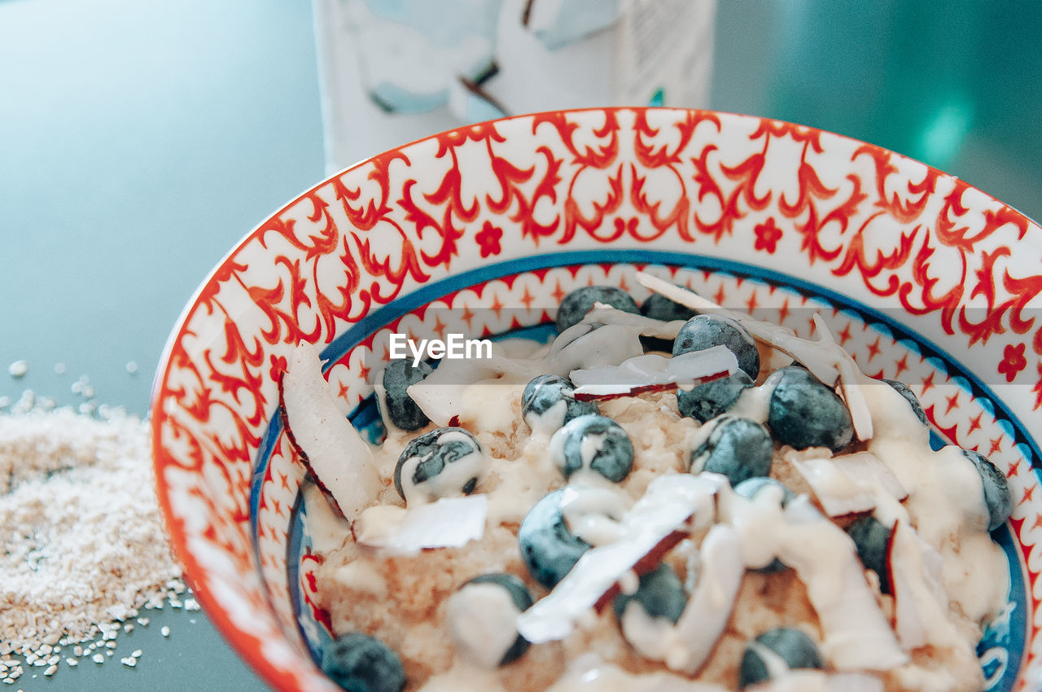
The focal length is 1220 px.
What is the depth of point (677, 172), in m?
0.23
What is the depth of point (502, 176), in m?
0.23
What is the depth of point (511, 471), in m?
0.20
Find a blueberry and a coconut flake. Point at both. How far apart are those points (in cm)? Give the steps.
Blueberry: at (548, 541), depth ≈ 18.1 cm
Coconut flake: at (791, 345), depth ≈ 21.2 cm
Gap in the image plane ≈ 5.2 cm
Depth gap = 21.2 - 18.1 = 3.1 cm
Total distance = √(gap in the image plane² + depth gap²) = √(5.2² + 3.1²) = 6.1 cm
